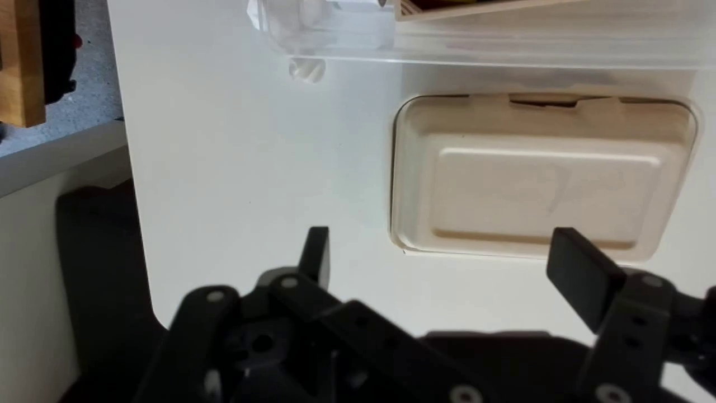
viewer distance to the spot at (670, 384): 48.5 cm
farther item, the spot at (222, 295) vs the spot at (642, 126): The spot at (642, 126)
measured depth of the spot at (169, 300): 52.7 cm
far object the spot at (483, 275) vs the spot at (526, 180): The spot at (483, 275)
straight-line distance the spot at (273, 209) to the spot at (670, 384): 50.7 cm
